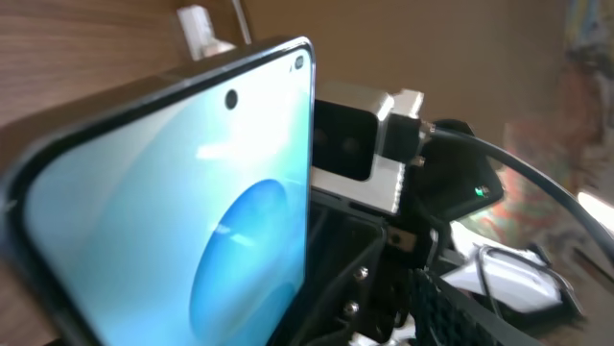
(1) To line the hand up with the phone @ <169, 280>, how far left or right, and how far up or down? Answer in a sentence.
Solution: The alignment correction needed for the phone @ <169, 280> in the end effector's frame is 2.9 centimetres left and 2.3 centimetres up.
